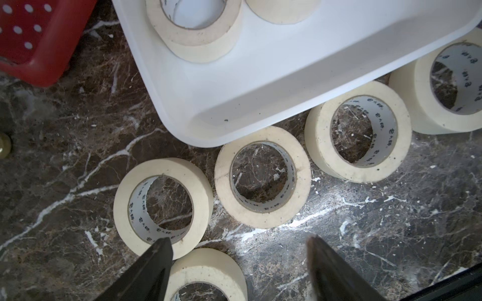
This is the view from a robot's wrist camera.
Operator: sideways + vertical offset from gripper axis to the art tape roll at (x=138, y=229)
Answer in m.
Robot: Left 0.125 metres, down 0.087 metres.
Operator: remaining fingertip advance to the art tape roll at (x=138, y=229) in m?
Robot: Approx. 0.082 metres.
